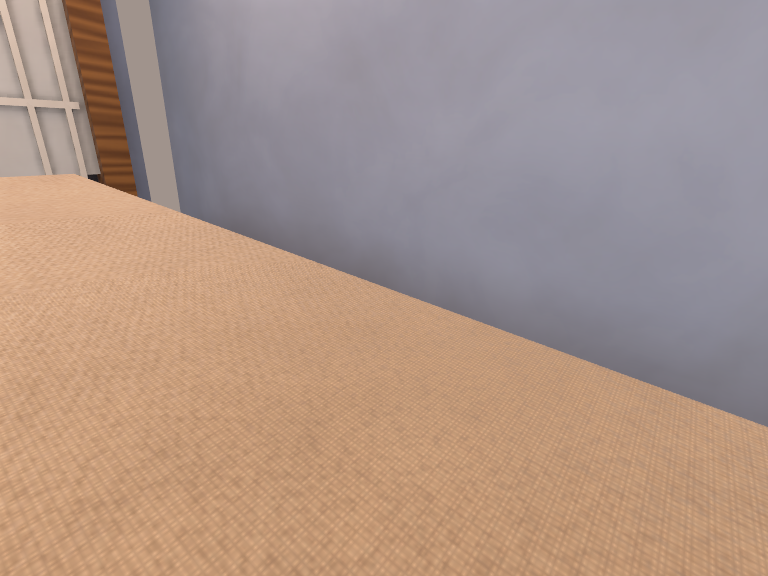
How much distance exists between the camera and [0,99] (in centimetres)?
107.1

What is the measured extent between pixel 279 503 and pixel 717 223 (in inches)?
28.88

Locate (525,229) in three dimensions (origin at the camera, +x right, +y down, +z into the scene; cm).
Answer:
(28.8, -11.9, 77.9)

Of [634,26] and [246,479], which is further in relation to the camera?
[634,26]

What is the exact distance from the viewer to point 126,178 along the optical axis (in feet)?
4.419

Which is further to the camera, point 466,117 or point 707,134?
point 466,117

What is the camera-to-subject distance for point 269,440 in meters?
0.190

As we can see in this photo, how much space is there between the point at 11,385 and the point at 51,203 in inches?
21.04

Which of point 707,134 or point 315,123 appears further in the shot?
point 315,123

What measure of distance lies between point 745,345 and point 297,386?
2.425 ft

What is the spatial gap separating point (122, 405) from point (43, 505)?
59 millimetres

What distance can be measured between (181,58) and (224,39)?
0.286 metres

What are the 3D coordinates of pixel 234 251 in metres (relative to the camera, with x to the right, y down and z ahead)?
(-0.174, -0.043, 0.447)

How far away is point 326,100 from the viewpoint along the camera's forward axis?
1.006 metres

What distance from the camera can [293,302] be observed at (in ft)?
1.093

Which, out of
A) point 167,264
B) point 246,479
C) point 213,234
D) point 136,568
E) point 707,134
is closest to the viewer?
point 136,568

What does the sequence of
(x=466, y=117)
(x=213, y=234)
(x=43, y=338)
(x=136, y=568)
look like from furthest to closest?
(x=466, y=117) > (x=213, y=234) > (x=43, y=338) > (x=136, y=568)

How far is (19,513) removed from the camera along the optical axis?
0.149 metres

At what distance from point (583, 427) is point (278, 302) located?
0.243 metres

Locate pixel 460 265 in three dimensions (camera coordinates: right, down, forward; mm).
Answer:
(179, -53, 895)

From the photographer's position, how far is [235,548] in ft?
0.466

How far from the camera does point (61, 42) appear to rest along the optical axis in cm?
114.1

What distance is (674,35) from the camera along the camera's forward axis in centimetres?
56.5
